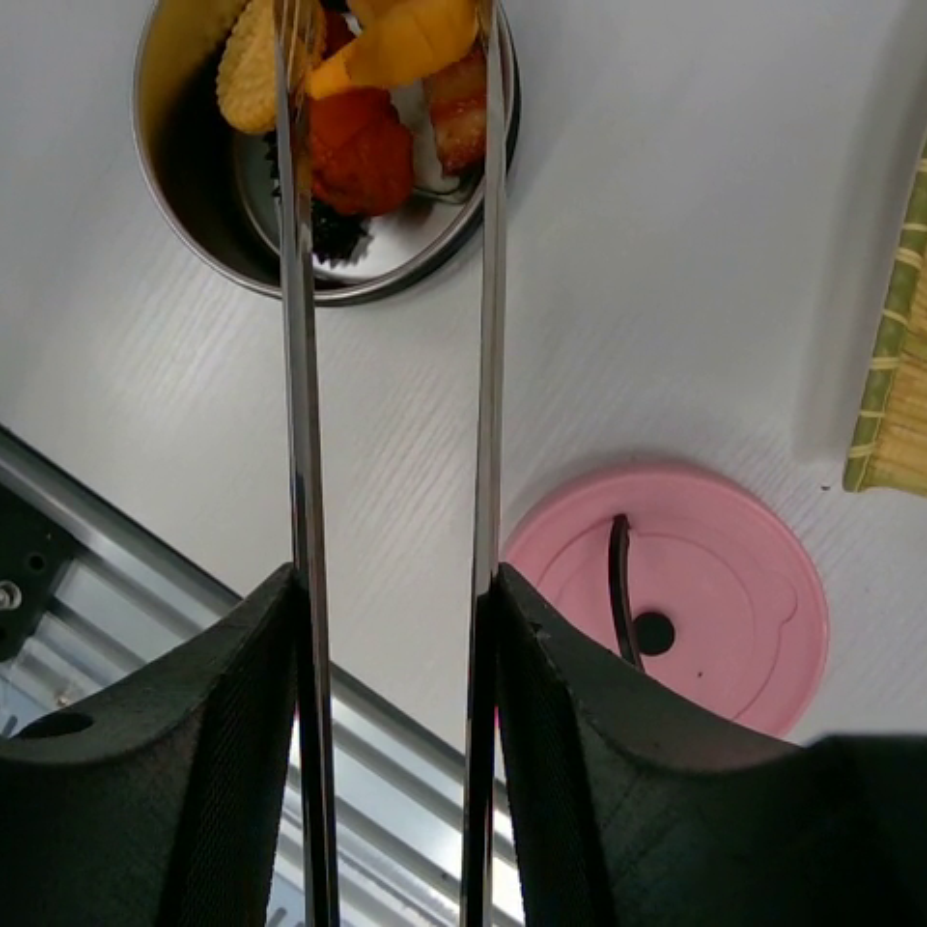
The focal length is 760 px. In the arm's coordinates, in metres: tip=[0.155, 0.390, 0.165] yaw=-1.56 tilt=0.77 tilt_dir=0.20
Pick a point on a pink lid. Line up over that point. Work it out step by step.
Pink lid: pixel (725, 588)
Spot straight below the gripper: (467, 477)
Offset right in the picture ≈ 0.095 m
Offset up in the picture ≈ -0.036 m
Picture right, in the arm's axes = (cos(yaw), sin(yaw)) = (cos(-1.56), sin(-1.56)) = (0.011, -1.000)
Picture up, in the arm's axes = (-sin(yaw), cos(yaw)) = (1.000, 0.011)
Move = offset right × picture right + offset up × picture up = 0.095 × (0.011, -1.000) + (-0.036) × (1.000, 0.011) = (-0.035, -0.095) m
Goal = tip + move = (0.155, 0.390) + (-0.035, -0.095) = (0.120, 0.295) m
Distance to move = √((-0.035)² + (-0.095)²) = 0.101 m
Lined up before the move (within 0.02 m)? 0.101 ≥ 0.02, so no
